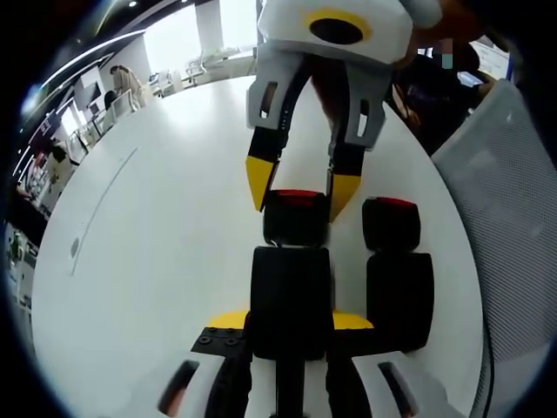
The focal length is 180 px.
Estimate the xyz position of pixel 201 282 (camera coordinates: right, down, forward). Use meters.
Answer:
(-0.069, 0.049, 0.133)

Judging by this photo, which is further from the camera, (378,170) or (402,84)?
(402,84)

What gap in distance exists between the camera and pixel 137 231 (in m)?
0.16

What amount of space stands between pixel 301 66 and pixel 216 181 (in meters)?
0.15

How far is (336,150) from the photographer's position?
0.391 feet

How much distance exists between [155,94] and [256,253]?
3421 millimetres

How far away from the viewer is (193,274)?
136mm

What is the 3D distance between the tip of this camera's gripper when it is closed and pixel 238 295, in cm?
4.2

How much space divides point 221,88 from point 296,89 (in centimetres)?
46.9

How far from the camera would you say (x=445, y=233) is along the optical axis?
151 mm

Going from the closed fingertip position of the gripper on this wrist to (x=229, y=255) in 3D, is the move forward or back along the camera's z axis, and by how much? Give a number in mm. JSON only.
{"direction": "forward", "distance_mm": 30}

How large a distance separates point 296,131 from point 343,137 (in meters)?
0.15

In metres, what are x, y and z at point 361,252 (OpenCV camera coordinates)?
(0.063, 0.025, 0.145)

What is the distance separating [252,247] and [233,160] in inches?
4.67

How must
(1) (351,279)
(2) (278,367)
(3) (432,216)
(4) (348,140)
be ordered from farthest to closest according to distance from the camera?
1. (3) (432,216)
2. (1) (351,279)
3. (4) (348,140)
4. (2) (278,367)

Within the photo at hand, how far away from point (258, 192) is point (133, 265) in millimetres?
152

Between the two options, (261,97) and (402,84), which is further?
(402,84)

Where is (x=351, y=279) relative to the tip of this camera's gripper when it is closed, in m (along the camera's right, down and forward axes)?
(0.047, -0.014, 0.018)

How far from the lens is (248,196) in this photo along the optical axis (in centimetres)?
17.8

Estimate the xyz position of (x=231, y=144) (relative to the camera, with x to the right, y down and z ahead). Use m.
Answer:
(-0.076, -0.105, 0.228)

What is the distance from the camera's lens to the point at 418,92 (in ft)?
1.59

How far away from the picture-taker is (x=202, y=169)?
8.03 inches

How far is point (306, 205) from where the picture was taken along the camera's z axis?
0.462 feet

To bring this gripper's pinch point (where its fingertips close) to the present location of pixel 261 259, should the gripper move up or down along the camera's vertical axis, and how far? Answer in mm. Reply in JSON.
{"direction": "up", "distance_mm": 34}

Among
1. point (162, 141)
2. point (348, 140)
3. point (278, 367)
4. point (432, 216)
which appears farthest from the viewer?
point (162, 141)

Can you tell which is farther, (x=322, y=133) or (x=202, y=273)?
(x=322, y=133)

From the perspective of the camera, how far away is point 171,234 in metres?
0.16
